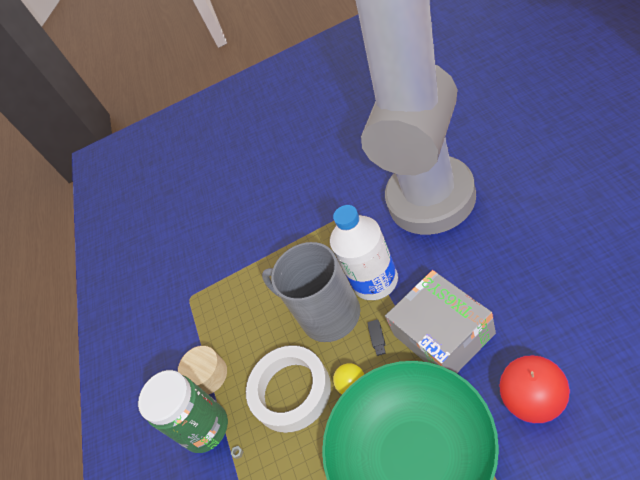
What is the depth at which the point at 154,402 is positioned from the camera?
70.0 cm

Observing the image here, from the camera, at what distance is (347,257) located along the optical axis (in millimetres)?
751

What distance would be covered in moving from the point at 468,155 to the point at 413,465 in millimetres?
480

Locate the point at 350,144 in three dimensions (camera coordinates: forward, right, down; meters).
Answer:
(1.029, 0.053, -0.165)

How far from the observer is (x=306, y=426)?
29.44 inches

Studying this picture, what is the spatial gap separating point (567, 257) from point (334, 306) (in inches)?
12.19

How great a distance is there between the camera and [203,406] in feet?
2.378

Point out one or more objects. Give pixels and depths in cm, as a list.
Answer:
- box (441, 323): 71.2 cm
- bottle (363, 254): 74.6 cm

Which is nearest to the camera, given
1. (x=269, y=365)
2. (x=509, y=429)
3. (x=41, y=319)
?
(x=509, y=429)

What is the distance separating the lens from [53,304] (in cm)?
228.5

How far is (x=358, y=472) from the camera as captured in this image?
682 mm

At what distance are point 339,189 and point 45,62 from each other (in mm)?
1957

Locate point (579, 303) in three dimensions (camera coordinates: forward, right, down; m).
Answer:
(0.732, 0.319, 0.078)

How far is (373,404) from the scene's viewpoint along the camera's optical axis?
71.9 centimetres

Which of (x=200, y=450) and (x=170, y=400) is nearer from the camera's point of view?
(x=170, y=400)

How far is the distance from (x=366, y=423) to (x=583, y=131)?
0.537m

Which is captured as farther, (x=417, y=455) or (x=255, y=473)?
(x=255, y=473)

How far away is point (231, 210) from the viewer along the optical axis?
102.5 cm
